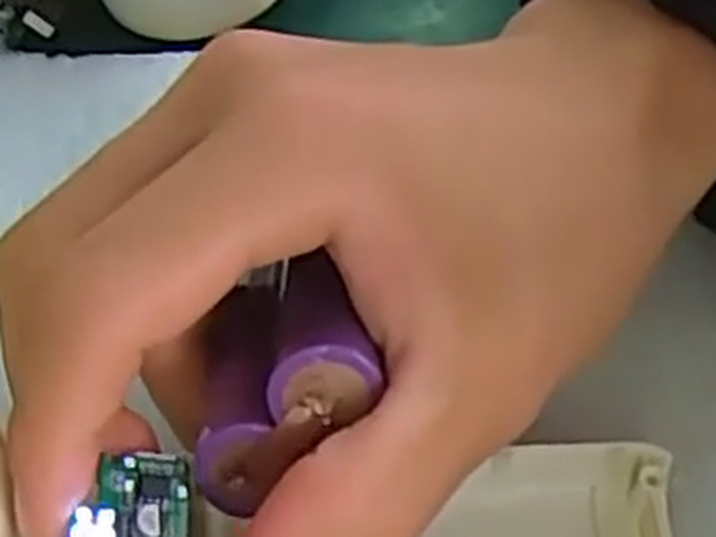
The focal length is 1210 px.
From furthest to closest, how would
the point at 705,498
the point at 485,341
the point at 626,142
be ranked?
the point at 705,498
the point at 626,142
the point at 485,341

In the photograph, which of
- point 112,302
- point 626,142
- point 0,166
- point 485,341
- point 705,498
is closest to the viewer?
point 112,302

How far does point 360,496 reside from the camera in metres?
0.177

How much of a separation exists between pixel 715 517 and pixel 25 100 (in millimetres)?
187

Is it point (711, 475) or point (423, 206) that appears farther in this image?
point (711, 475)

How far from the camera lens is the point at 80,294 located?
16.2 centimetres

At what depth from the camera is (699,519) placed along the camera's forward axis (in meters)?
0.234

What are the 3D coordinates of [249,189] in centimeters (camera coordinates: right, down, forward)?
(-1.5, -1.1, 16.7)

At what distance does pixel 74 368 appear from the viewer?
6.49 inches

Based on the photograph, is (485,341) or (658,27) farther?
(658,27)

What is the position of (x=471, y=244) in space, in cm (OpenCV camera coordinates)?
(1.7, -0.4, 17.9)

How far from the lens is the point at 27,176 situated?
0.941 feet

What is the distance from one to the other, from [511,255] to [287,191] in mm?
37

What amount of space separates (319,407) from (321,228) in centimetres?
3.0

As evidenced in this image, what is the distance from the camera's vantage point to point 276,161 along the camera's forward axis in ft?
0.551

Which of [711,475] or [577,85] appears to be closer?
[577,85]

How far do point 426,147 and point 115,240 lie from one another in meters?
0.046

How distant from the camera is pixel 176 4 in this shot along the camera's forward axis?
312 millimetres

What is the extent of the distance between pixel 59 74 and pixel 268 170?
154 mm

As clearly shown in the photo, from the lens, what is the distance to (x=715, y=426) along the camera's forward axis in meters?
0.245

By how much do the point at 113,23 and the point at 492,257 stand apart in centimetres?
17.7

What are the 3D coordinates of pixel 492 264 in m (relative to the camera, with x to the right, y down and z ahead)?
(0.020, -0.001, 0.182)

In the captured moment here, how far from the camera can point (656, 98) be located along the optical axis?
0.212 meters
